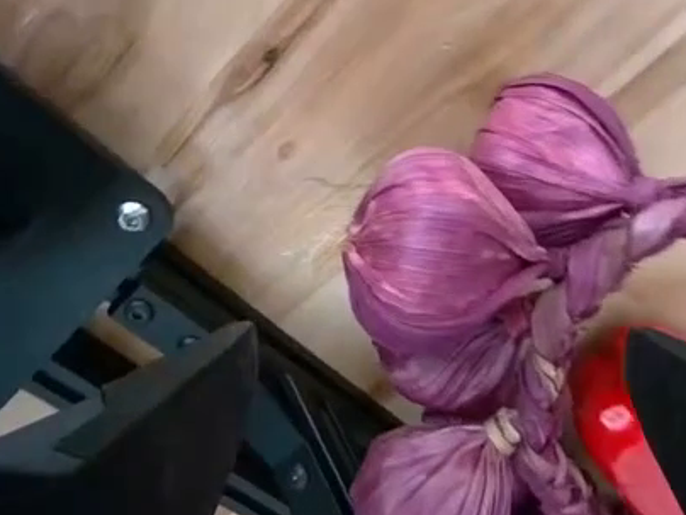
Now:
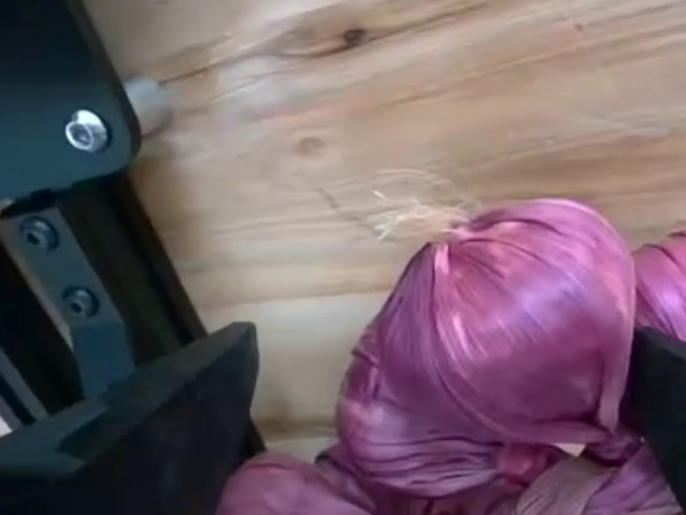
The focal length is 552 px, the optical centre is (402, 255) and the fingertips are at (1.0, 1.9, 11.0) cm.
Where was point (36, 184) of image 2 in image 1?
[117, 279]
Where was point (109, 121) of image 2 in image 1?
[146, 201]
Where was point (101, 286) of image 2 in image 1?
[200, 328]
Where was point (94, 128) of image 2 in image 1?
[137, 211]
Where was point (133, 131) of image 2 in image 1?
[164, 203]
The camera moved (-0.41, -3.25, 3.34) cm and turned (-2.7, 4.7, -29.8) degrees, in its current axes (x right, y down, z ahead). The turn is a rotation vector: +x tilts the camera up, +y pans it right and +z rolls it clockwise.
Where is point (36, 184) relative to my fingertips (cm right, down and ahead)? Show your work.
Same point in image 1: (117, 279)
Lens distortion: small
Corrected for the turn = (117, 279) rotated by (2.7, -4.7, 29.8) degrees = (92, 90)
Shift in y = 90 - 184 = -94 px
Pixels from centre = 90 - 255 = -165 px
Depth = (focal length * move down - pixels from centre * move ahead) / shift = (552 * (-3.25) - (-165) * 3.34) / (-94) = (-1794 - (-551.1)) / (-94) = -1242.9 / (-94) = 13.2 cm
Right of the camera = (x - centre x) * depth / focal length = (36 - 402) * 13.2 / 552 = -8.8 cm
Down from the camera = (y - centre y) * depth / focal length = (184 - 255) * 13.2 / 552 = -1.7 cm
From the fingertips = (right, down, depth) - fingertips = (-8.8, -1.7, 13.2) - (1.0, 1.9, 11.0) = (-9.8, -3.6, 2.2) cm
Would closing now pinch that exact spot? no
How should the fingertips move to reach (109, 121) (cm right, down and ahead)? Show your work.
Same point in image 1: (146, 201)
Lens distortion: small
Corrected for the turn = (146, 201) rotated by (2.7, -4.7, 29.8) degrees = (159, 35)
Shift in y = 35 - 121 = -86 px
Pixels from centre = 35 - 255 = -220 px
Depth = (focal length * move down - pixels from centre * move ahead) / shift = (552 * (-3.25) - (-220) * 3.34) / (-86) = (-1794 - (-734.8)) / (-86) = -1059.2 / (-86) = 12.3 cm
Right of the camera = (x - centre x) * depth / focal length = (109 - 402) * 12.3 / 552 = -6.5 cm
Down from the camera = (y - centre y) * depth / focal length = (121 - 255) * 12.3 / 552 = -3.0 cm
From the fingertips = (right, down, depth) - fingertips = (-6.5, -3.0, 12.3) - (1.0, 1.9, 11.0) = (-7.5, -4.9, 1.3) cm
Would closing now pinch that exact spot? no
